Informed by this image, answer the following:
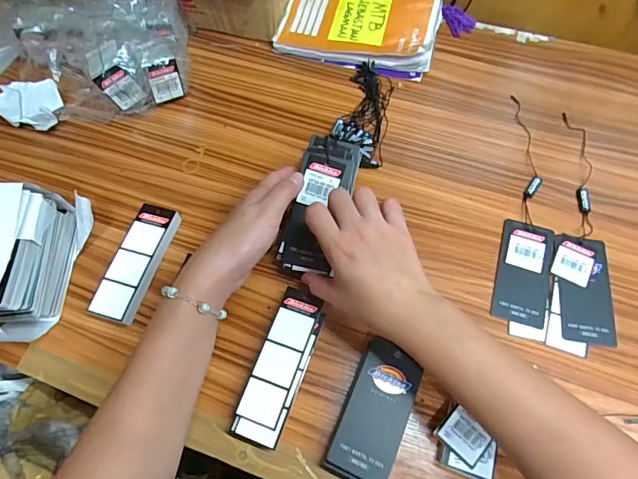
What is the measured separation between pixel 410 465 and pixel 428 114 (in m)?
0.385

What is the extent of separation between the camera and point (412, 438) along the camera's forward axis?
1.183ft

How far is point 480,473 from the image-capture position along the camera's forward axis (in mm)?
335

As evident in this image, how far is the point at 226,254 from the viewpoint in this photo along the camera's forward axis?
0.317 metres

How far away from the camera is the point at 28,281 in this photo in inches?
14.66

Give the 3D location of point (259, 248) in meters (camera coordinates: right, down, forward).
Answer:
(-0.046, 0.007, 0.330)

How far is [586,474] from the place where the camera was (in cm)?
24.2

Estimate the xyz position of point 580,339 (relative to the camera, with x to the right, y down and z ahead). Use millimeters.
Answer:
(243, 93, 393)

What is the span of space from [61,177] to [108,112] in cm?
10.2

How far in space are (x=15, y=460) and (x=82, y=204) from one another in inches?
8.91

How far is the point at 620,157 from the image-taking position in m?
0.479

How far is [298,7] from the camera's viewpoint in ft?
1.914

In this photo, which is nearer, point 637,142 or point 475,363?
point 475,363

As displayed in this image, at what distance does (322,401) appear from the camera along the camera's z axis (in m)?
0.376

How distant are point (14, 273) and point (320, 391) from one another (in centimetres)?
28.0

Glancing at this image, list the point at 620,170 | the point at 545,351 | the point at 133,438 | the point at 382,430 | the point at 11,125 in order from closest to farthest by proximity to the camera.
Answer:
the point at 133,438 → the point at 382,430 → the point at 545,351 → the point at 620,170 → the point at 11,125

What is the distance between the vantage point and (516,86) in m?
0.532

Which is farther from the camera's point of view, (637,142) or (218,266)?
(637,142)

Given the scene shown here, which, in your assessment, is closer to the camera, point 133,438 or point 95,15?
point 133,438

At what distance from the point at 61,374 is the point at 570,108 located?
24.69 inches

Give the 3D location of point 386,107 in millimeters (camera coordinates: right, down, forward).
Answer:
(83, -163, 522)

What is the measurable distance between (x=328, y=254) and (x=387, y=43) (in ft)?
1.150

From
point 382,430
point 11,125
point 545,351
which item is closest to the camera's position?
point 382,430
